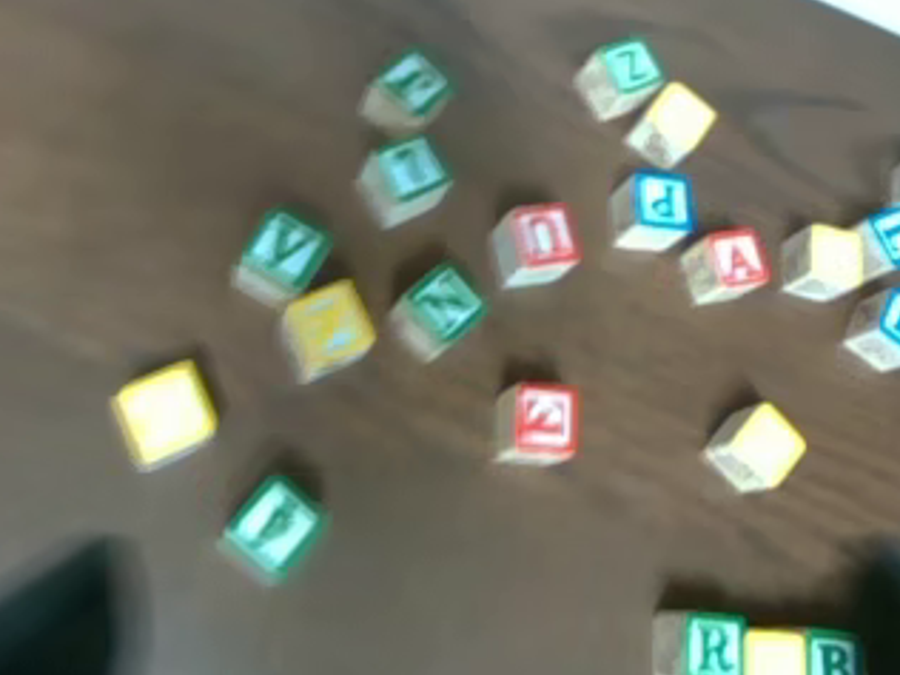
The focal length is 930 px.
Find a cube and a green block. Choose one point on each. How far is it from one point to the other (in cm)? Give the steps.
Cube: pixel (163, 405), depth ≈ 36.8 cm
Green block: pixel (271, 534), depth ≈ 36.5 cm
Offset across the image ≈ 6.7 cm
Depth offset = 36.8 - 36.5 = 0.3 cm
Distance = √(offset across the image² + depth offset²) = √(6.7² + 0.3²) = 6.7 cm
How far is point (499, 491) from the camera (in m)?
0.427
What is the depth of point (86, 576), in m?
0.087
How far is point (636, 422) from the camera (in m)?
0.458
